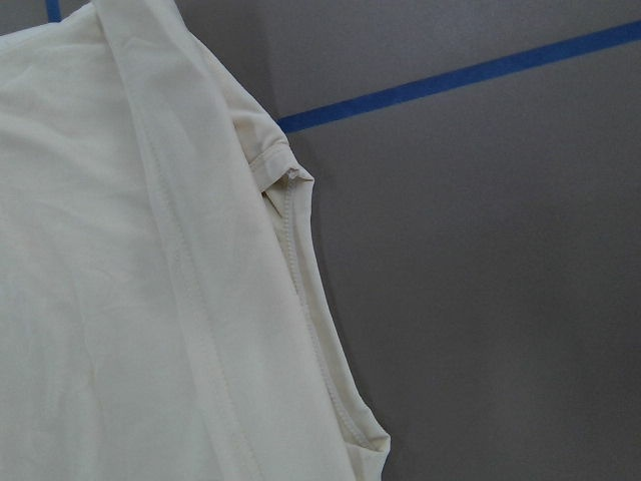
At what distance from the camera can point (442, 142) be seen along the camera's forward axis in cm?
25.7

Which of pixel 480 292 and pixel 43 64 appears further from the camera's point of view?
pixel 43 64

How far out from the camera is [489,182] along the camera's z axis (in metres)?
0.252

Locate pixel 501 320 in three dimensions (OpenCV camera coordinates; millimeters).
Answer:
(96, 43, 247)

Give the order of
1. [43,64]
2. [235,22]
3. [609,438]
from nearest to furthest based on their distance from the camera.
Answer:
[609,438], [235,22], [43,64]

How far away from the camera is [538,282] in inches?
9.62

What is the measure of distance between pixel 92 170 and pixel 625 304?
313mm

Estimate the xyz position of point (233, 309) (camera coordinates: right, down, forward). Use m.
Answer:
(-0.050, 0.040, 0.262)

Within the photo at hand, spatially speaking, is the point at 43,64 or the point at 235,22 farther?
the point at 43,64

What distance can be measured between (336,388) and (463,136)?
157 millimetres

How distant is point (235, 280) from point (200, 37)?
6.08 inches

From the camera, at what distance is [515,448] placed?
0.243m

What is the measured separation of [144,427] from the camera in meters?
0.279

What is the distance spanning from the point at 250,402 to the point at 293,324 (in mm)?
50

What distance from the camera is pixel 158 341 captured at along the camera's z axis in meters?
0.283

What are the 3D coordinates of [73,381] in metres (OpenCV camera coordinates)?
(-0.155, 0.089, 0.289)

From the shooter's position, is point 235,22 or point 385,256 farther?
point 235,22

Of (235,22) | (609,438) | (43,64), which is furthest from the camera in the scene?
(43,64)

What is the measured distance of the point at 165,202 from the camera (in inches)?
10.83

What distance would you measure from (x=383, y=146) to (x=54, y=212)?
205 millimetres

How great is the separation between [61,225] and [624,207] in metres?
0.320

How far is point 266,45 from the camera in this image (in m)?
0.279

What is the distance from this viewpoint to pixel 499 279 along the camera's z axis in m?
0.248
